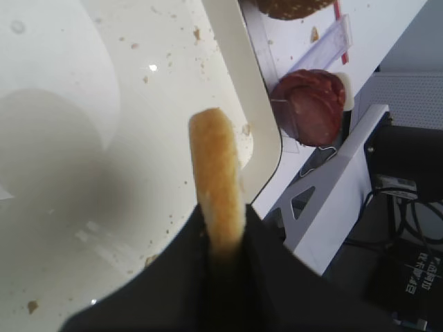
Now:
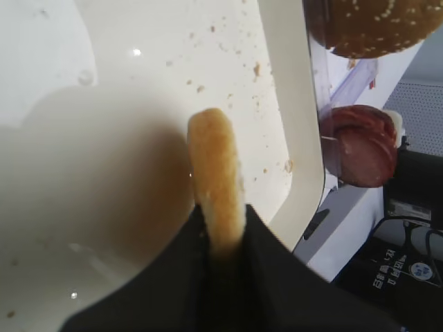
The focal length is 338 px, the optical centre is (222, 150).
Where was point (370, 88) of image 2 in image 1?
[343, 63]
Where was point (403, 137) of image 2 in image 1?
[385, 113]
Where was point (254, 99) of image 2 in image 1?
[197, 61]
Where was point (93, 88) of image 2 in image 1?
[24, 35]
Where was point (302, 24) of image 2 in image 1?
out of view
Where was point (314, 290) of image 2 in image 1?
on the gripper
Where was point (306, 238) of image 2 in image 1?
[296, 219]
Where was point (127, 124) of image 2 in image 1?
[60, 69]
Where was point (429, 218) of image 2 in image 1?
[415, 189]
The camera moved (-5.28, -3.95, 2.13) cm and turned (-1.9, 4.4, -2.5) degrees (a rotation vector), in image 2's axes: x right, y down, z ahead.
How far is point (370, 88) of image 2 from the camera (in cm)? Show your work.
In image 1: (343, 63)
Lens distortion: small
Corrected for the turn = (343, 63) rotated by (1.9, -4.4, 2.5) degrees = (319, 58)
Disparity in x = 319 - 370 = -51 px
Pixels from centre = 319 - 222 = 97 px
Depth = (focal length * move right - pixels from centre * move ahead) / disparity = (338 * (-5.28) - 97 * 2.13) / (-51) = (-1784.64 - 206.61) / (-51) = -1991.25 / (-51) = 39.0 cm
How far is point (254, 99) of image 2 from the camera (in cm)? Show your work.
In image 1: (197, 61)
Lens distortion: small
Corrected for the turn = (197, 61) rotated by (1.9, -4.4, 2.5) degrees = (175, 47)
Disparity in x = 175 - 254 = -79 px
Pixels from centre = 175 - 222 = -47 px
Depth = (focal length * move right - pixels from centre * move ahead) / disparity = (338 * (-5.28) - (-47) * 2.13) / (-79) = (-1784.64 - (-100.11)) / (-79) = -1684.53 / (-79) = 21.3 cm
